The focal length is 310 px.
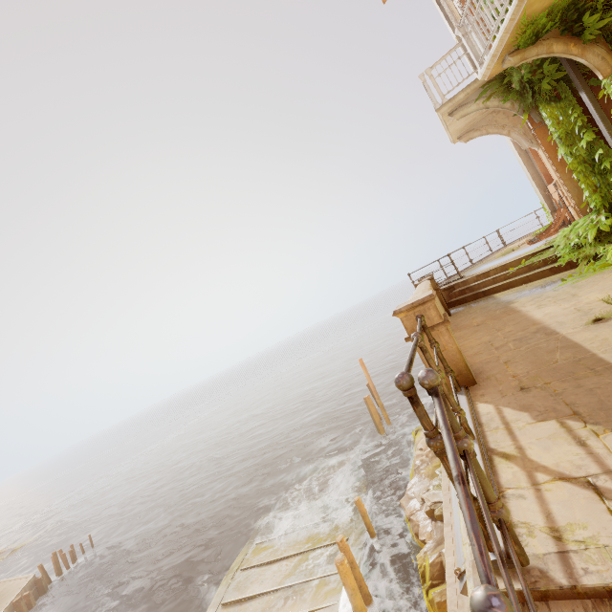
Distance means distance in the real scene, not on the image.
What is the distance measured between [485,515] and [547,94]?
9323 mm

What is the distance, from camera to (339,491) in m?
17.1

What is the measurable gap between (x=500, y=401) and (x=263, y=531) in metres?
18.6

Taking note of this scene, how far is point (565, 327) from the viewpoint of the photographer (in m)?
3.99

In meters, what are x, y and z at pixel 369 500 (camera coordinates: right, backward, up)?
(3.23, -15.52, -9.87)

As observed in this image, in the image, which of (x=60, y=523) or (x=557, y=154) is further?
(x=60, y=523)

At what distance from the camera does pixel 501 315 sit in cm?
604

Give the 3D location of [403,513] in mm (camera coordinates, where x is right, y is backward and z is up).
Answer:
(4374, -13789, -9329)

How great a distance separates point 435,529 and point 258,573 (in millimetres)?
8827

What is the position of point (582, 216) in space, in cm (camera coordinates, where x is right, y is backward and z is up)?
(694, -767, 224)

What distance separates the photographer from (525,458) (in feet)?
7.07

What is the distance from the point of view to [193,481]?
34156 millimetres

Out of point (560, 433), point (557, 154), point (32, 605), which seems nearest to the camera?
point (560, 433)

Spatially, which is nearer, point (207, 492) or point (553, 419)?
point (553, 419)

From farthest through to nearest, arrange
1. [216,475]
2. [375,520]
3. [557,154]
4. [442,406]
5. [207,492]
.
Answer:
[216,475] → [207,492] → [375,520] → [557,154] → [442,406]

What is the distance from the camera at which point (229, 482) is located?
2864 cm

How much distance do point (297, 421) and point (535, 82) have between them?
36.3m

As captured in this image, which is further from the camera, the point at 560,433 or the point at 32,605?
the point at 32,605

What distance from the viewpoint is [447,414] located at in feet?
4.93

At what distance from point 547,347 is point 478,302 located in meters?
5.05

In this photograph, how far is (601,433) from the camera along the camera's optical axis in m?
2.05

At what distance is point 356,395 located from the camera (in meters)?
36.0

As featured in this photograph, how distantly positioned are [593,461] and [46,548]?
182 feet
